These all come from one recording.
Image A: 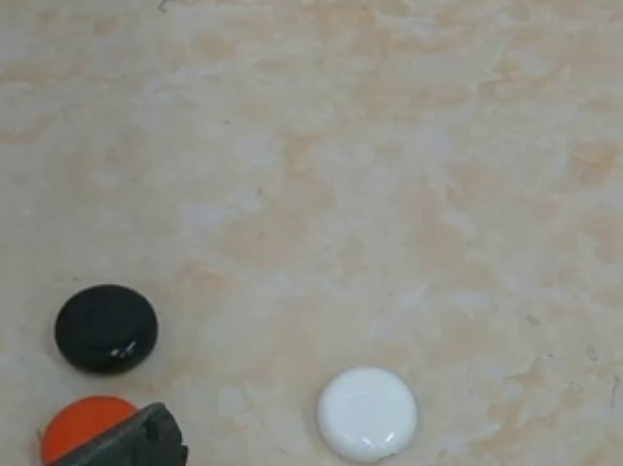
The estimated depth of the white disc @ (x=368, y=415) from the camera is 0.401 m.
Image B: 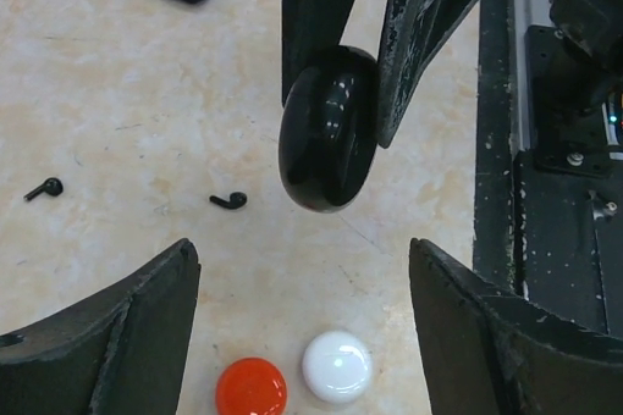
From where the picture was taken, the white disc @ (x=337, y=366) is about 0.330 m away.
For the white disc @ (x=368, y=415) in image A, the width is 0.050 m.
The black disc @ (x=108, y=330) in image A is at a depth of 0.397 m.
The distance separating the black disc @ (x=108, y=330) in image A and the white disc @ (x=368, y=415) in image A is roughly 0.135 m.
